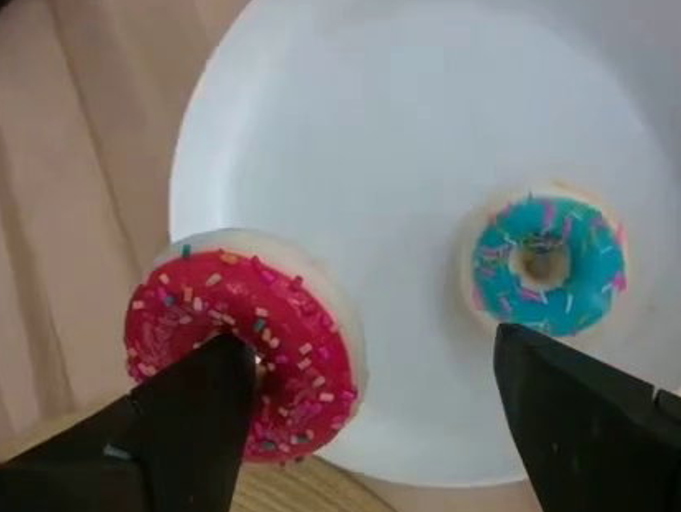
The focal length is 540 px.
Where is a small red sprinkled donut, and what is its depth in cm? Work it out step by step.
Pixel: (233, 283)
Endpoints: (154, 270), (353, 413)
Span in the image = sqrt((353 - 154)^2 + (413 - 270)^2) = 245 px
Physical span: about 4.5 cm
Depth = focal length * physical span / span in the image = 540 * 4.5 / 245 = 9.9 cm
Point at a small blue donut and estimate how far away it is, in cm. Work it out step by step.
Pixel: (544, 223)
Endpoints: (474, 265), (624, 265)
Span in the image = 624 - 474 = 150 px
Physical span: about 4.2 cm
Depth = focal length * physical span / span in the image = 540 * 4.2 / 150 = 15.1 cm
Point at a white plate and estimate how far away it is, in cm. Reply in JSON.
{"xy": [416, 88], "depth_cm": 20.0}
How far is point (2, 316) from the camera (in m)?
0.270
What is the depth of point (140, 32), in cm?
26.0
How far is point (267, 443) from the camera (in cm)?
10.6
